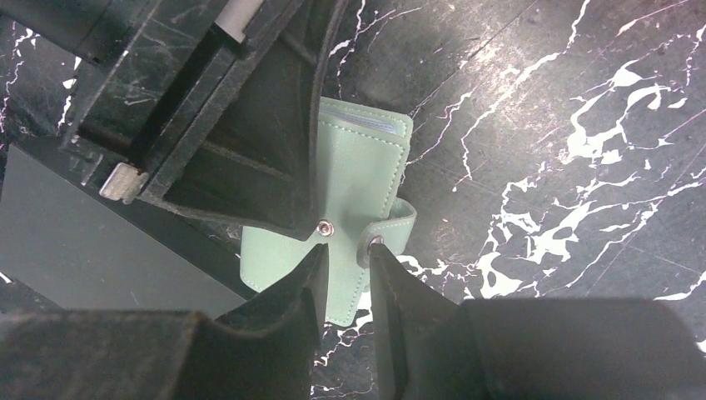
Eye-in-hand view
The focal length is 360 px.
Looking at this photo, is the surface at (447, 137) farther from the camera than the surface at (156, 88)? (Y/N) Y
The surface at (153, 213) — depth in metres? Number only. 0.215
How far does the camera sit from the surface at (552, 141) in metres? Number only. 0.164
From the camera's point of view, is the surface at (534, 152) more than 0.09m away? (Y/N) Y
